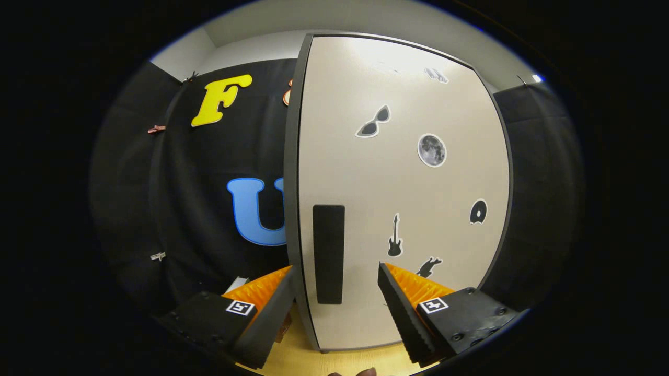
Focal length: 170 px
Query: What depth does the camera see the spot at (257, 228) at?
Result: about 60.8 cm
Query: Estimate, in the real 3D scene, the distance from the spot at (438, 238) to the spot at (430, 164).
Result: about 11.8 cm
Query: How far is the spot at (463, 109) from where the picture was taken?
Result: about 19.6 cm
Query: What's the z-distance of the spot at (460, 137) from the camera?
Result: about 19.9 cm
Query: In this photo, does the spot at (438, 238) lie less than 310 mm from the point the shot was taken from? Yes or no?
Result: yes
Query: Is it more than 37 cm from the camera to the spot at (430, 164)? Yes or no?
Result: no
